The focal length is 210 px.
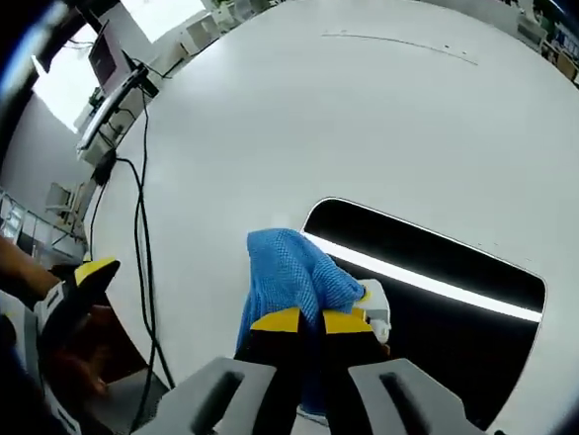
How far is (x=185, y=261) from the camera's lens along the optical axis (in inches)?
7.29

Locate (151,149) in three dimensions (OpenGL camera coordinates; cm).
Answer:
(-24.5, 11.9, -29.6)

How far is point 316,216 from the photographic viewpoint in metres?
0.16

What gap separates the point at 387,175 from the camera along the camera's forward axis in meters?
0.15

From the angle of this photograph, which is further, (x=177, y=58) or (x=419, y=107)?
(x=177, y=58)

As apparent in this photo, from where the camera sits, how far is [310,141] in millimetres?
189

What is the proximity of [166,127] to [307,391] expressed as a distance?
1.361 ft

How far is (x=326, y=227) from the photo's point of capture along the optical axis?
5.91 inches

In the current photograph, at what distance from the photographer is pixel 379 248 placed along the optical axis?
13.2 centimetres

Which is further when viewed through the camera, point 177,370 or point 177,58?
point 177,58

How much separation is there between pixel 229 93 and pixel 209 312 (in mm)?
301

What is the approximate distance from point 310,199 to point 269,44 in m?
0.39

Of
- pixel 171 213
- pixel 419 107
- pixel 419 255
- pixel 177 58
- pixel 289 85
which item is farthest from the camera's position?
pixel 177 58

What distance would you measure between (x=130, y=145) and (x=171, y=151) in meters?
0.22

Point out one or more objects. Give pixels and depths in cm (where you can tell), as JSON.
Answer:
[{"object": "blue cleaning cloth", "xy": [287, 278], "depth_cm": 11.4}, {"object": "white table", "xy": [368, 104], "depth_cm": 18.8}, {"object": "dark rectangular mirror", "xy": [447, 293]}]

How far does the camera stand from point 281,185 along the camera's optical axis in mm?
181

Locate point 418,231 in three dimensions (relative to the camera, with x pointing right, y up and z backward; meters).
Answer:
(0.091, -0.010, -0.127)

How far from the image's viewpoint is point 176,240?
0.20 meters
